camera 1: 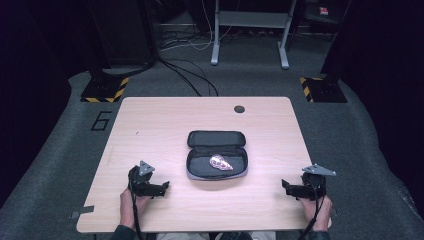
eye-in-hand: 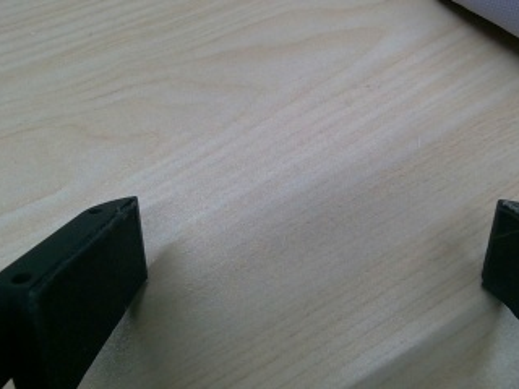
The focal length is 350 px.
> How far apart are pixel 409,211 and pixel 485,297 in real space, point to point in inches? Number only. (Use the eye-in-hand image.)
1.2
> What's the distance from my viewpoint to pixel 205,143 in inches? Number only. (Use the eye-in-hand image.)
4.8
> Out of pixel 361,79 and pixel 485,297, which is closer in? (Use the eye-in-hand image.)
pixel 485,297
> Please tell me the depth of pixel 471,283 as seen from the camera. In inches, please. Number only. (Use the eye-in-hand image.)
3.7
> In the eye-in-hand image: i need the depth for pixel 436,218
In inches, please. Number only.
4.1
